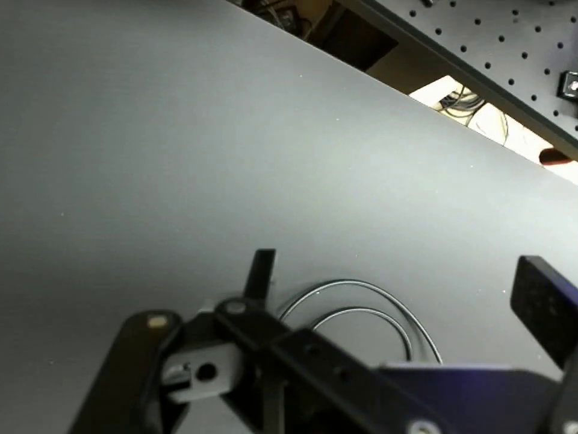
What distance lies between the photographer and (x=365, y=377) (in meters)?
0.08

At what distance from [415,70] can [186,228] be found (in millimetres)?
312

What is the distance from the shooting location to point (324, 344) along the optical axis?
94 millimetres

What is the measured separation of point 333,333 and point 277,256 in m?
0.10

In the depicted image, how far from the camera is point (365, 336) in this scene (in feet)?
1.45

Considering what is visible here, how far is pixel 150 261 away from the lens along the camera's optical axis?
0.41 metres

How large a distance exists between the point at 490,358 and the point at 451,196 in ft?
0.60

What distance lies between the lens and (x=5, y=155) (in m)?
0.38

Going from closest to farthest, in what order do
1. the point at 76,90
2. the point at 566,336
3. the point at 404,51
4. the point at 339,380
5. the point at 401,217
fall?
1. the point at 339,380
2. the point at 566,336
3. the point at 76,90
4. the point at 401,217
5. the point at 404,51

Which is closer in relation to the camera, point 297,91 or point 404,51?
point 297,91

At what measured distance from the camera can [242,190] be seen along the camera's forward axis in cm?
41.6

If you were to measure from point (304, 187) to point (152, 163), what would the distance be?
0.457 feet

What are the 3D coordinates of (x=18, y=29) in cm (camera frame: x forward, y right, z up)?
(37.8, -22.1, 15.4)

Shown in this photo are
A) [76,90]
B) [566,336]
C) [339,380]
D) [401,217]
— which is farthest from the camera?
[401,217]

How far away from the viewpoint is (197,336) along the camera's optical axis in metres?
0.11

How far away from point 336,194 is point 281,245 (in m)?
0.07

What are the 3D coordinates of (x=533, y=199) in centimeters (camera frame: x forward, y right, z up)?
(46.5, 26.5, 1.9)

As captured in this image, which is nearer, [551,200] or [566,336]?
[566,336]

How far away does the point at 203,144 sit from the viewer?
0.41 metres

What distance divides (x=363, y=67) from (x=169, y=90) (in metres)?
0.28

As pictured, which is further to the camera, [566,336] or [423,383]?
[566,336]

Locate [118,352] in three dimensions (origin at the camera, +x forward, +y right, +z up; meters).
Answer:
(0.098, -0.037, -0.030)

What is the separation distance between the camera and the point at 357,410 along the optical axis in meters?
0.07
